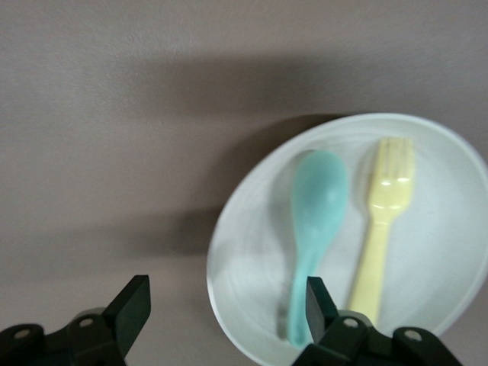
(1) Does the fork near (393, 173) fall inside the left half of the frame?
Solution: no
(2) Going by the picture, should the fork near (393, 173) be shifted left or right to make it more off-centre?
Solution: right
